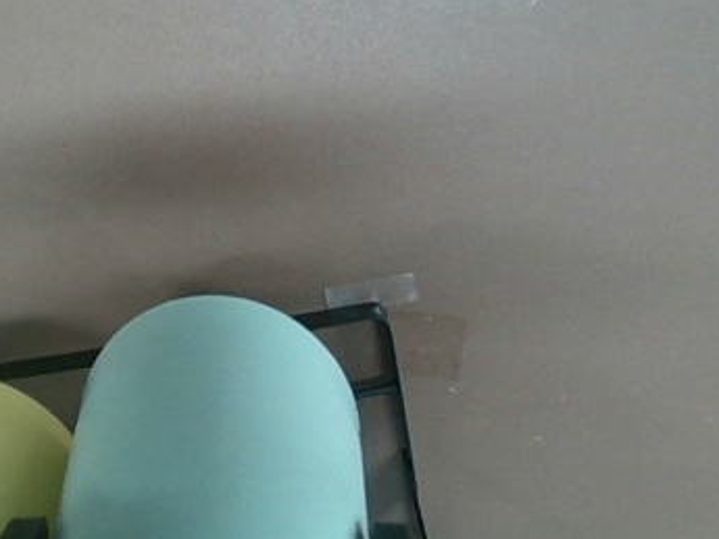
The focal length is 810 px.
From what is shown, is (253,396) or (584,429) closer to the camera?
(253,396)

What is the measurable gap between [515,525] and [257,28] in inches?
7.88

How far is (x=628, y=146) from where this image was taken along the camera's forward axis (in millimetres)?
269

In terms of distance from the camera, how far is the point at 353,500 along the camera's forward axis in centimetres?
15.9

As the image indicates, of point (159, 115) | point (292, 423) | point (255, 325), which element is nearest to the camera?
point (292, 423)

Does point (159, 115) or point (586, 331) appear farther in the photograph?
point (586, 331)

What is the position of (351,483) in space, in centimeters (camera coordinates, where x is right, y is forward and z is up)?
(-0.2, 16.3, -4.3)

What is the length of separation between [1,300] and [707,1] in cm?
24.7

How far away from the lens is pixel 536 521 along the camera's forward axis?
306 millimetres

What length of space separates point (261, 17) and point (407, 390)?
13.5cm

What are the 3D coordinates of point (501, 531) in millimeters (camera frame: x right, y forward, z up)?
(52, 306, -97)

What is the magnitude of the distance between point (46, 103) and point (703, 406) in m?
0.25

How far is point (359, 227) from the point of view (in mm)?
269

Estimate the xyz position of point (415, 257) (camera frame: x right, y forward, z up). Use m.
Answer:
(0.018, 0.273, 0.004)

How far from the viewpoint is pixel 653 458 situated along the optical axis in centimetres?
30.2

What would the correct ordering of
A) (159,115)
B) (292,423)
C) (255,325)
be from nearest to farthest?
(292,423) → (255,325) → (159,115)

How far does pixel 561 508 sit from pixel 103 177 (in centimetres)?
20.3

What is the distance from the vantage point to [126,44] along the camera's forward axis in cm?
24.5

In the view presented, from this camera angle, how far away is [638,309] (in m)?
0.29

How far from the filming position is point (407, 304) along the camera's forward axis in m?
0.28

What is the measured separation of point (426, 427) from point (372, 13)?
143mm

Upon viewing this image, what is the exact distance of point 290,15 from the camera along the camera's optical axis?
248mm
